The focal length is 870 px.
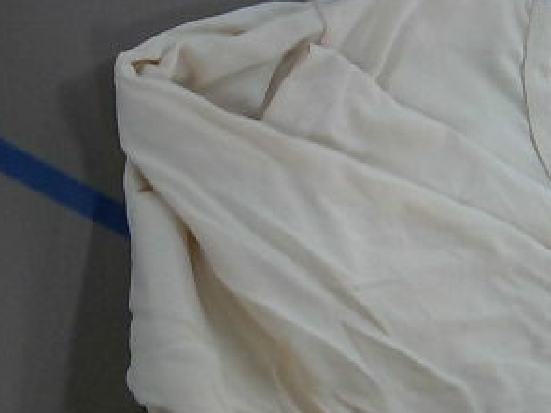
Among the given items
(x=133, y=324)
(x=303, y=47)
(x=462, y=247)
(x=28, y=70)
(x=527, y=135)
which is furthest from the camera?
(x=527, y=135)

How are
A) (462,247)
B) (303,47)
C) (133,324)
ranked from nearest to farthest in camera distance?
(133,324)
(303,47)
(462,247)

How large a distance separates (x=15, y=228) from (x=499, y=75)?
0.706 ft

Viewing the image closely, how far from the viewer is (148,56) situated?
312mm

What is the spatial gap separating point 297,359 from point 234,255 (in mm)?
44

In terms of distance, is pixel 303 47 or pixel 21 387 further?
pixel 303 47

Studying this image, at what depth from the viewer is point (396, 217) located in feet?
1.137

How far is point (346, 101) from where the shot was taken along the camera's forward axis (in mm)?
348

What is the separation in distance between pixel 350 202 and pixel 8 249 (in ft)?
0.412

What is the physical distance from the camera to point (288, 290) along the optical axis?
0.316 metres

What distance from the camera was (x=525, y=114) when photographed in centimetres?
38.9

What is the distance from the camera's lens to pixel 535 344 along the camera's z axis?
1.237 feet

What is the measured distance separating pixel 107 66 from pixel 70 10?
24 mm

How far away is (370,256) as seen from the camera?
336 mm

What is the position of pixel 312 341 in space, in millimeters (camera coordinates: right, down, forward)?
(14, 48, 317)

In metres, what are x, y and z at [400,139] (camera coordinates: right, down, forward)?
(0.052, -0.028, 0.359)

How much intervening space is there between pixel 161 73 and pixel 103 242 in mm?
63

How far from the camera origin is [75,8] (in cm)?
31.4

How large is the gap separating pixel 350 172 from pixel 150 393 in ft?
0.377

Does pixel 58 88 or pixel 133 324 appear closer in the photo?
pixel 133 324

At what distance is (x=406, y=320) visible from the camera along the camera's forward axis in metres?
0.346

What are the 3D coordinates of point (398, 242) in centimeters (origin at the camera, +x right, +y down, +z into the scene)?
(4.9, 1.4, 34.5)
